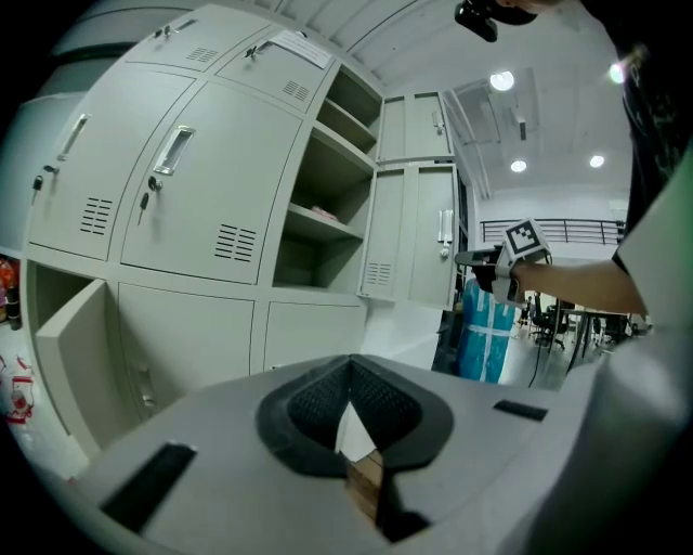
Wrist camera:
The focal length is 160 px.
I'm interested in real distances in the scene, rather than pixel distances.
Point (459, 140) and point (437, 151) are 510.0cm apart.
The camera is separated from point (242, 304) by 27.9cm.
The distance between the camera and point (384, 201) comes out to 47.6cm.
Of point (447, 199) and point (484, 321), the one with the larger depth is point (484, 321).
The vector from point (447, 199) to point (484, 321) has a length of 118.3cm.
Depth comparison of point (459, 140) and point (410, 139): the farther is point (459, 140).
